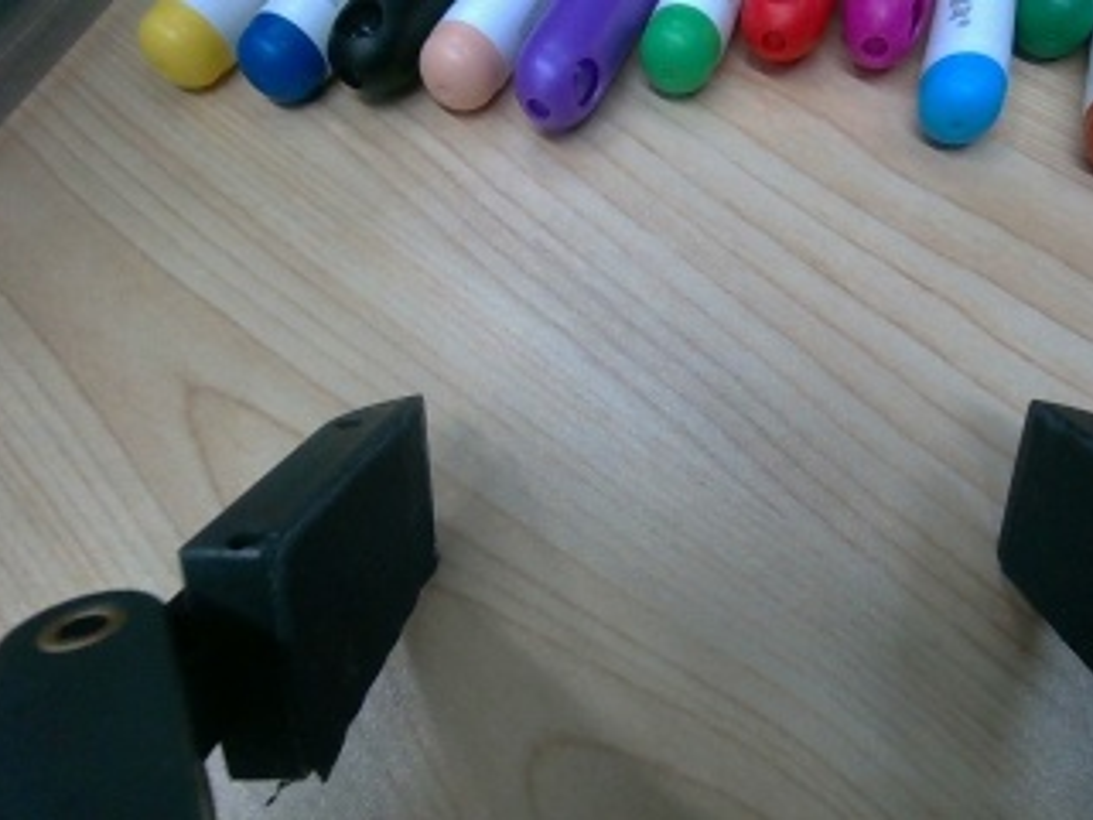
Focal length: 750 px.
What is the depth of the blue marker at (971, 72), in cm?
13.0
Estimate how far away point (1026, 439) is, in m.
0.085
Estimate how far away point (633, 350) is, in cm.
11.7
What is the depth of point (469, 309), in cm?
12.1
